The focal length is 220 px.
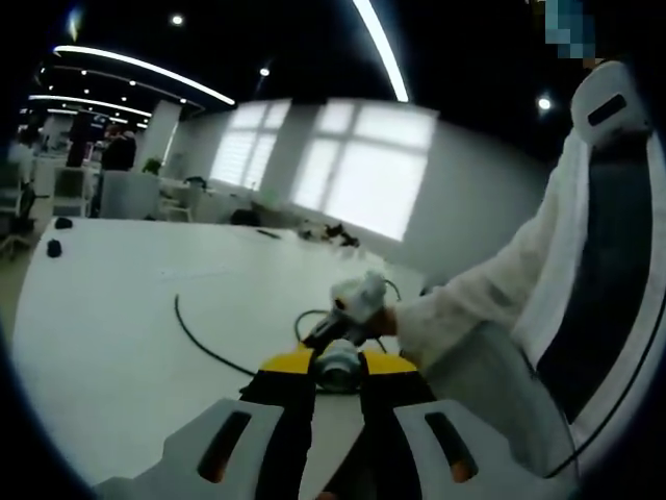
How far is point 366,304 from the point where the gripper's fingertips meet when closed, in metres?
0.209

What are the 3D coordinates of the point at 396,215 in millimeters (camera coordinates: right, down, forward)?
(694, -428, 2439)

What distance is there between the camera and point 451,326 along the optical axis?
304mm

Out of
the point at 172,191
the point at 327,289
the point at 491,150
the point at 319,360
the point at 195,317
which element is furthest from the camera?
the point at 172,191

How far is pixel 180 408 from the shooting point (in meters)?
0.183

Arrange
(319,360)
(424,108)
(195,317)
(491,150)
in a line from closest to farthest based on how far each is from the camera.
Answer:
(319,360) < (195,317) < (491,150) < (424,108)

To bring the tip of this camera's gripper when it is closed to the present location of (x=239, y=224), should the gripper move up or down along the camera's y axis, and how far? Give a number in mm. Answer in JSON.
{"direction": "up", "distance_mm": 278}

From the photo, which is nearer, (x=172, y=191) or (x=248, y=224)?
(x=248, y=224)

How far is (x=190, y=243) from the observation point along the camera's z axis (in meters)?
0.771

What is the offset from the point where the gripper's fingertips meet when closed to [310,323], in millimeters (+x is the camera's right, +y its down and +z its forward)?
(-72, 129, 444)

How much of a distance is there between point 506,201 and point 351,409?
2608mm

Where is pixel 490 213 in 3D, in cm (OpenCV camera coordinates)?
(171.5, -43.9, 199.1)

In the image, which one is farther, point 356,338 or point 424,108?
point 424,108

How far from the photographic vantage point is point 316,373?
0.300 ft

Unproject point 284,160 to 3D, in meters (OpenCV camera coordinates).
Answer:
(-0.759, -1.340, 2.974)

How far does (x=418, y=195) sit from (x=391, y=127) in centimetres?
93.7

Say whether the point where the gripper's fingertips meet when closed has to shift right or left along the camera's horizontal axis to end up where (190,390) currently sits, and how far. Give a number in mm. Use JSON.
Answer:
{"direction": "left", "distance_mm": 217}

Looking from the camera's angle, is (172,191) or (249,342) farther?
(172,191)

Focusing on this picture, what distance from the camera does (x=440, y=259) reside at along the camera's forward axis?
2.272m

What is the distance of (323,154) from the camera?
9.003 ft

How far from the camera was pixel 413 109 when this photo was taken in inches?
87.79

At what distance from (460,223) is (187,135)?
598.6 centimetres

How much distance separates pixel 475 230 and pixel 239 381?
2506 millimetres

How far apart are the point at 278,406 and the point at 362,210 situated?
8.584 feet

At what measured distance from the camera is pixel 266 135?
3.085 m

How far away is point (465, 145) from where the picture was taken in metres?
2.032

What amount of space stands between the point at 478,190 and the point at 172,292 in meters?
2.679
